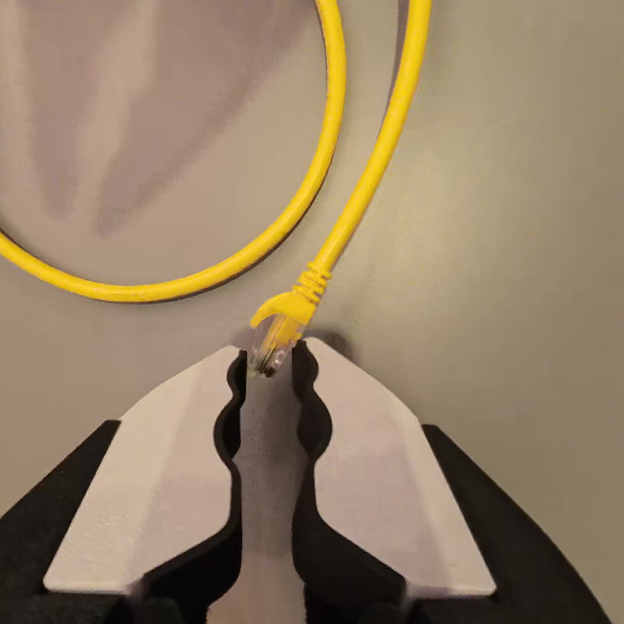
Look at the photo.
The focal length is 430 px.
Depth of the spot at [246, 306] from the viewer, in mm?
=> 162 millimeters
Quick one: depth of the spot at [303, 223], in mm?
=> 160 millimeters
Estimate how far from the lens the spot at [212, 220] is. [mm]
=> 162 millimeters
